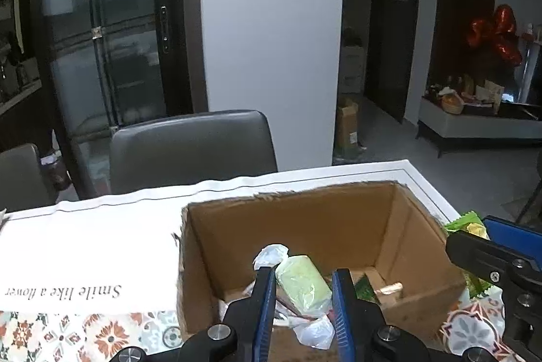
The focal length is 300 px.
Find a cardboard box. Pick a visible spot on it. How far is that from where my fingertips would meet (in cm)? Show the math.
Where the fingertips would meet: pixel (302, 279), depth ≈ 13.1 cm
Cardboard box: pixel (346, 133), depth ≈ 150.1 cm
Forward = object depth - fingertip depth = 150.1 - 13.1 = 137.0 cm
Right of the fingertips ≈ 22.2 cm
Down from the fingertips ≈ -38.6 cm
Total distance = √(forward² + right² + down²) = √(137.0² + 22.2² + (-38.6)²) = 144.1 cm
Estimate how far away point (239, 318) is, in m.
0.09
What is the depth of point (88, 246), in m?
0.43
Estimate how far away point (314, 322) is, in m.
0.13
